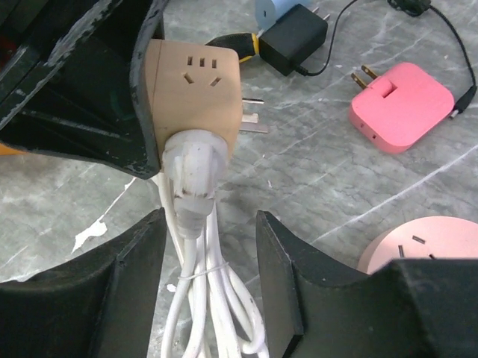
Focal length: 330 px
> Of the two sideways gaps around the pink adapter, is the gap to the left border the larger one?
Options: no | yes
yes
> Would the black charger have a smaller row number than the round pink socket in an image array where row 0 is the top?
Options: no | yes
yes
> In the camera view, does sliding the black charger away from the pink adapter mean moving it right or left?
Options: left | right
left
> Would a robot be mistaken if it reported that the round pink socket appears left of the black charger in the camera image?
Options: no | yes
yes
